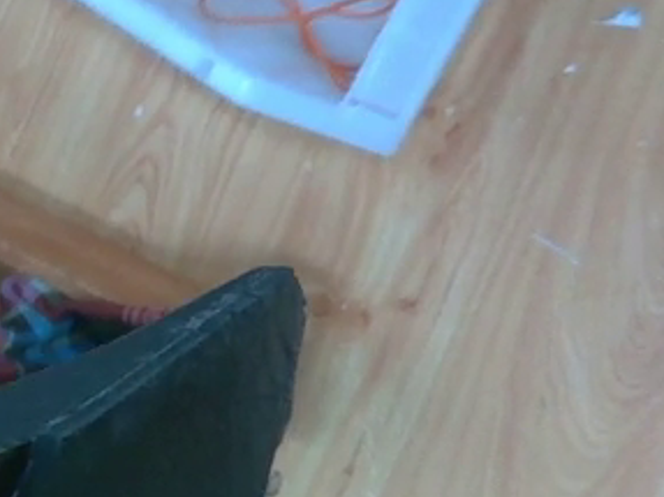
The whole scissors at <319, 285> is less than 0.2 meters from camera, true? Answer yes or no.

I can't spot any whole scissors.

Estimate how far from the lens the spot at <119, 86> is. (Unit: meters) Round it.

Around 0.45 meters

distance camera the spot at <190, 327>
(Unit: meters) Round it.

Around 0.13 meters

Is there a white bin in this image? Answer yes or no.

Yes

